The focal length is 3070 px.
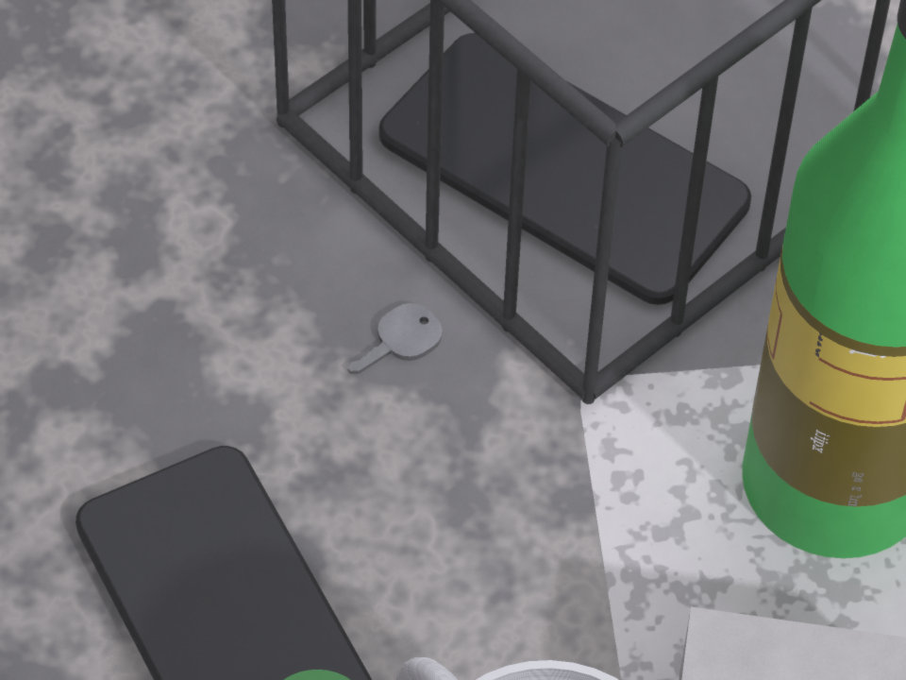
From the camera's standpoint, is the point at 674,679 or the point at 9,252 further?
the point at 9,252

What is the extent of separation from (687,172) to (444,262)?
115mm

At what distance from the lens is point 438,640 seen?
3.918ft

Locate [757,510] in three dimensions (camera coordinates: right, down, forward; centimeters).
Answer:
(12.1, 6.8, 122.6)

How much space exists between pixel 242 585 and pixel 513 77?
0.908 feet

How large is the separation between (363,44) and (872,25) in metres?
0.241

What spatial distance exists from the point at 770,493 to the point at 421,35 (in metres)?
0.287

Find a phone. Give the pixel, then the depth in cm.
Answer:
(565, 172), 131.3 cm

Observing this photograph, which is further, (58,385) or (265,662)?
(58,385)

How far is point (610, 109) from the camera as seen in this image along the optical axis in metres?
1.333

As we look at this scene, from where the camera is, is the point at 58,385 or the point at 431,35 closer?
the point at 431,35

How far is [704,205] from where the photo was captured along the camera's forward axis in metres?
1.304

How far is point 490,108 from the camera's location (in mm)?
1332

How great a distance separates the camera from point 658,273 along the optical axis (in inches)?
50.56

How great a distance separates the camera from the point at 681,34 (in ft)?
4.488

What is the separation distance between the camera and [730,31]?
136.9 cm

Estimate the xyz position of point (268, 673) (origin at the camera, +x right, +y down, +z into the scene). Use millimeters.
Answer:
(-71, 128, 1176)

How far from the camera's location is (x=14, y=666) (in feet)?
3.886
